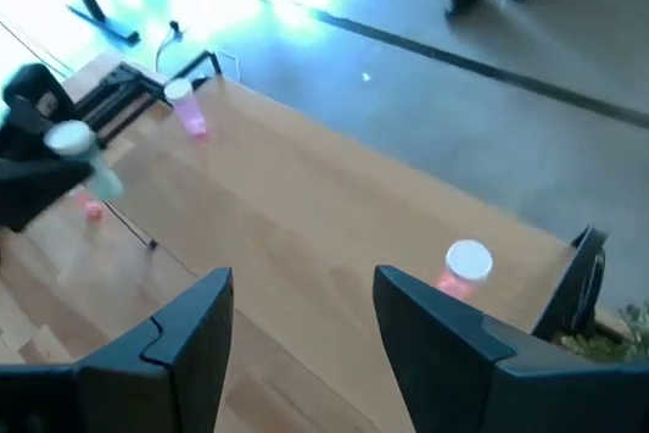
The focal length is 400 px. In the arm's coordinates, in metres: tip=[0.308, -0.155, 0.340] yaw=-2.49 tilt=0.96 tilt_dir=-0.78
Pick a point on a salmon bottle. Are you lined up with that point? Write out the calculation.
Salmon bottle: pixel (464, 265)
Where the gripper would land if lowered straight down: (346, 399)
Offset right in the image ≈ 0.083 m
Offset up in the image ≈ 0.065 m
Image right, in the arm's axes = (cos(yaw), sin(yaw)) = (cos(-2.49), sin(-2.49)) = (-0.795, -0.606)
Image up, in the arm's axes = (-sin(yaw), cos(yaw)) = (0.606, -0.795)
Move = offset right · image right + offset up · image up = 0.083 · (-0.795, -0.606) + 0.065 · (0.606, -0.795) = (-0.027, -0.102) m
New position = tip + move = (0.308, -0.155) + (-0.027, -0.102) = (0.281, -0.257) m
Distance to move = √((-0.027)² + (-0.102)²) = 0.106 m
Lined up (within 0.02 m)? 0.106 ≥ 0.02, so no
